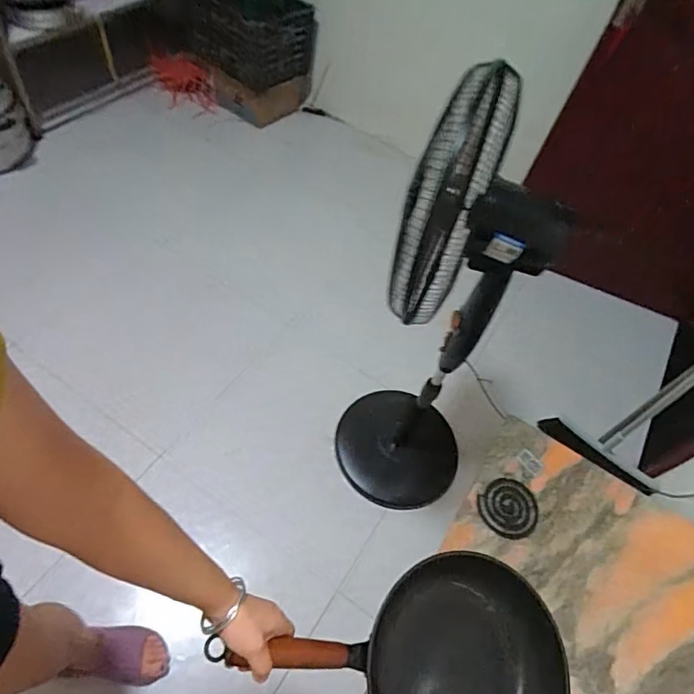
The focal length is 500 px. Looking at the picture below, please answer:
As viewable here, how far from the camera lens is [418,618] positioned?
76.3 cm

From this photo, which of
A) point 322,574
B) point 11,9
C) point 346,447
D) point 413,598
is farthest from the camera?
point 11,9

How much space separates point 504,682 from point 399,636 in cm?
15.5

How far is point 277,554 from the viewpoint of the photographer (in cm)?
128.5

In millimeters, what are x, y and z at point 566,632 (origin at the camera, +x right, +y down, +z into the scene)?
(363, 474, 820)

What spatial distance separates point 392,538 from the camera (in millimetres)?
1336

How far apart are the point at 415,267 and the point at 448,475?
29.37 inches

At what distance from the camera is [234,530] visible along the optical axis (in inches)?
51.13

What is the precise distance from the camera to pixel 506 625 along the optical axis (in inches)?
29.08

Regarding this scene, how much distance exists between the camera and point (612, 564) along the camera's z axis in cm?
89.6

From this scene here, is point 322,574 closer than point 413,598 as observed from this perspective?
No

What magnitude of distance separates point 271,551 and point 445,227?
3.068 feet

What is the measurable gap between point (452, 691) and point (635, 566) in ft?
1.419

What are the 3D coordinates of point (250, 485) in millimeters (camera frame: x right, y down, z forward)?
(-271, 389, 1382)

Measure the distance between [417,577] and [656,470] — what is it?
100.6cm

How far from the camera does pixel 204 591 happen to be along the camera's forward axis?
0.504 meters

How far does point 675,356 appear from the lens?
2029 millimetres

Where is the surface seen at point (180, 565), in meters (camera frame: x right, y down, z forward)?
(-0.162, 0.212, 0.473)

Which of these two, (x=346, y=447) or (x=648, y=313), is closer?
(x=346, y=447)

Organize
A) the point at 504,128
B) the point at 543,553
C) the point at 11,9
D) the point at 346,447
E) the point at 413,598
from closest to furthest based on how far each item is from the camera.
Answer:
the point at 504,128
the point at 413,598
the point at 543,553
the point at 346,447
the point at 11,9

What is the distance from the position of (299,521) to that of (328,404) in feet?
1.251

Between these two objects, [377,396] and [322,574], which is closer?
[322,574]

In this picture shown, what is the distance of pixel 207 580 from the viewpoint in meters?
0.498
